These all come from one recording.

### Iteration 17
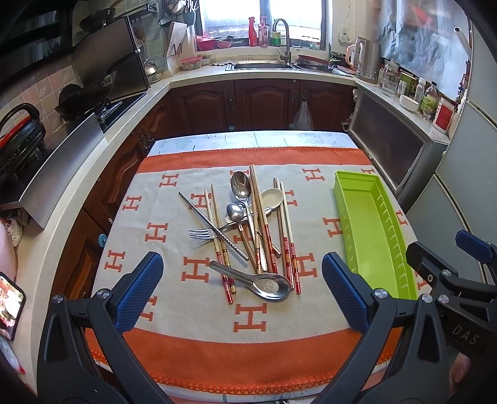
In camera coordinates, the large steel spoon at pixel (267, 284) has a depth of 10.5 inches.
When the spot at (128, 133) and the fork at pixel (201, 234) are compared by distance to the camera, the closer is the fork at pixel (201, 234).

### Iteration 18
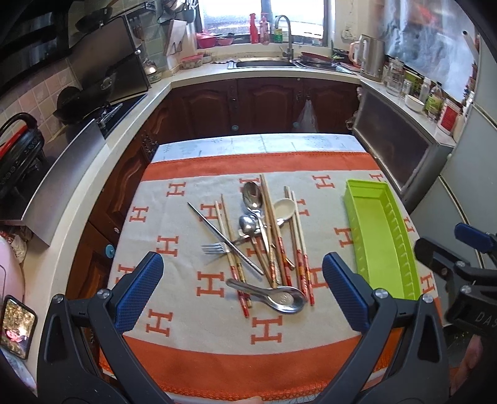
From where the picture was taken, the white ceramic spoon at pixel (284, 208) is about 14.3 inches away.
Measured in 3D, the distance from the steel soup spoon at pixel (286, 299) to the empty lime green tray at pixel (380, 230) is 9.7 inches.
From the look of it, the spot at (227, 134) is 42.8 inches from the camera.
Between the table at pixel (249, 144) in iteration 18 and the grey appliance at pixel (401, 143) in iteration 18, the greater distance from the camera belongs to the grey appliance.
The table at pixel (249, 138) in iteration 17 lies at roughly 21.9 inches from the camera.

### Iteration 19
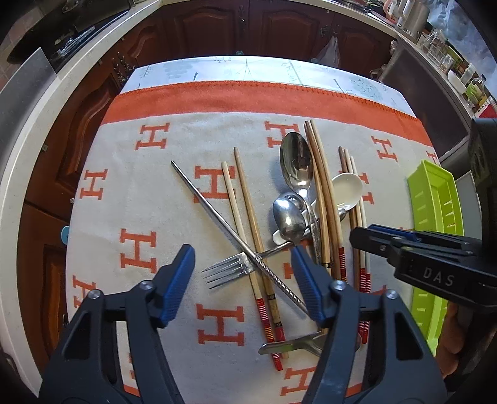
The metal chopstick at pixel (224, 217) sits 7.5 inches from the camera.
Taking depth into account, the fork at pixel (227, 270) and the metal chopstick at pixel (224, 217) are 2.1 inches apart.
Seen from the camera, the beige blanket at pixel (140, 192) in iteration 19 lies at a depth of 7.7 inches.

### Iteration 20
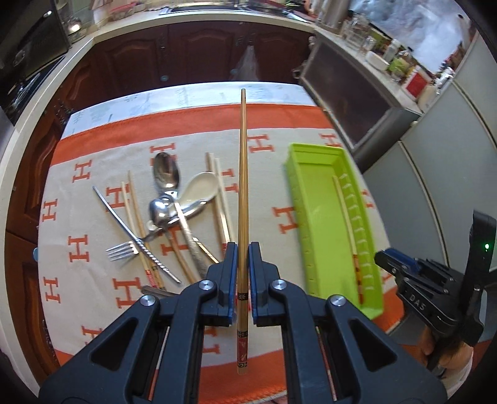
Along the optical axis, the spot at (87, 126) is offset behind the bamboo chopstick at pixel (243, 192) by 6.8 inches.
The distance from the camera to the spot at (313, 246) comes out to 9.0 inches.
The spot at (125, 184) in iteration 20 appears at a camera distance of 10.5 inches.
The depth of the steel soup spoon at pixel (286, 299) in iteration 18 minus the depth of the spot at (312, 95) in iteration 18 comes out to -26.2 inches.
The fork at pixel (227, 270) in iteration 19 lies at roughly 6.7 inches from the camera.
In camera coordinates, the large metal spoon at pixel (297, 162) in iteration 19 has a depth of 7.2 inches.
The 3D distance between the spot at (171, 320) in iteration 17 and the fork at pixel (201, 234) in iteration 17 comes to 6.2 inches.
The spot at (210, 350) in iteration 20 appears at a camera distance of 7.3 inches.
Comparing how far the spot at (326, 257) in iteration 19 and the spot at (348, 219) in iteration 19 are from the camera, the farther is the spot at (348, 219) in iteration 19.
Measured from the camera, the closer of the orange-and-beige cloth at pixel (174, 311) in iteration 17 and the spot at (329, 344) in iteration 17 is the spot at (329, 344) in iteration 17.
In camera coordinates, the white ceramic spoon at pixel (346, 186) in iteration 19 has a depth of 7.5 inches.
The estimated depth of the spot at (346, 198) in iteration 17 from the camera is 14.8 inches.
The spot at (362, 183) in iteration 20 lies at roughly 13.7 inches from the camera.
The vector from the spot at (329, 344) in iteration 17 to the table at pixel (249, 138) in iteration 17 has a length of 21.3 inches.
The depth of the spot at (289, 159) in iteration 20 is 12.0 inches.
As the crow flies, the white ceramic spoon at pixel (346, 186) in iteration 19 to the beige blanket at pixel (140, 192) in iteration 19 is 9.2 inches.
